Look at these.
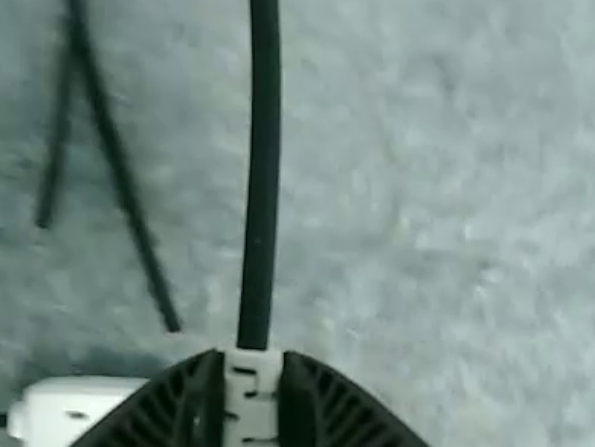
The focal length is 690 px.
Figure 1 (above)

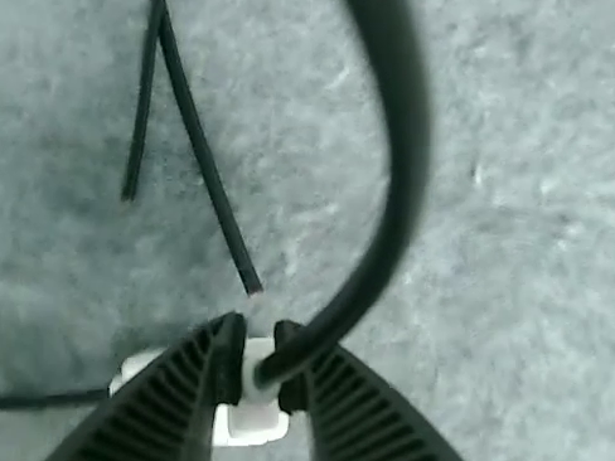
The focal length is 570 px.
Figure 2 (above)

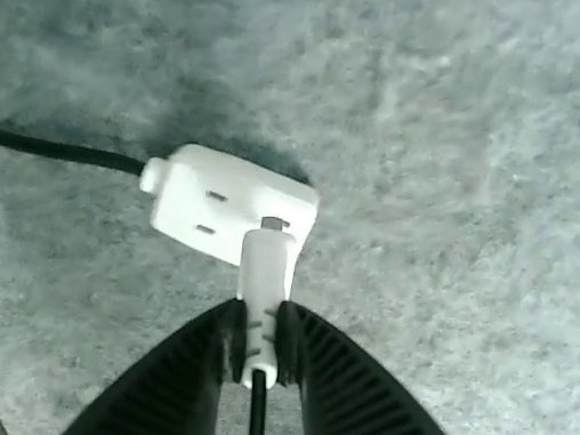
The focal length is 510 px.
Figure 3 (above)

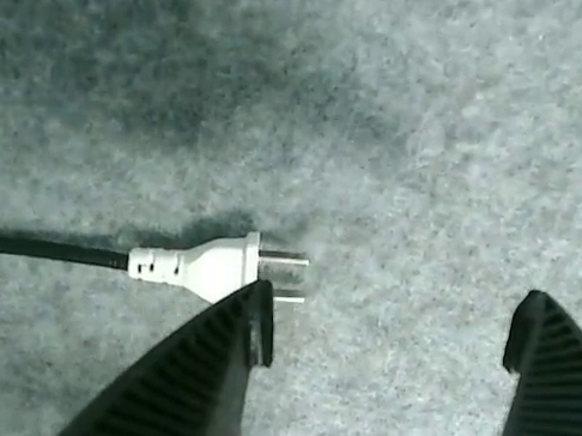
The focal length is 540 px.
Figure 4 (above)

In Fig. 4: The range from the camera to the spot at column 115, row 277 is 6.7 inches.
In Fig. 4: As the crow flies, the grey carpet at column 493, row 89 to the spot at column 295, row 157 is 2.4 inches.
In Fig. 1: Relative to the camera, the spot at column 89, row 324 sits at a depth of 9.3 inches.
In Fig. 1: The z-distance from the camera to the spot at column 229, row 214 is 9.2 inches.
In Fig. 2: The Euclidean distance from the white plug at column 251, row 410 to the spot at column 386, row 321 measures 3.2 inches.
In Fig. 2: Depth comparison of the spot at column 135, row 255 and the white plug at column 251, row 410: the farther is the spot at column 135, row 255.
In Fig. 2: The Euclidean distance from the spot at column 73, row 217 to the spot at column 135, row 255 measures 1.1 inches.
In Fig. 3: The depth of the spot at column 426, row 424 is 3.4 inches.
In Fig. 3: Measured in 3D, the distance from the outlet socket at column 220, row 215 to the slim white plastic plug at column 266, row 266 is 1.4 inches.
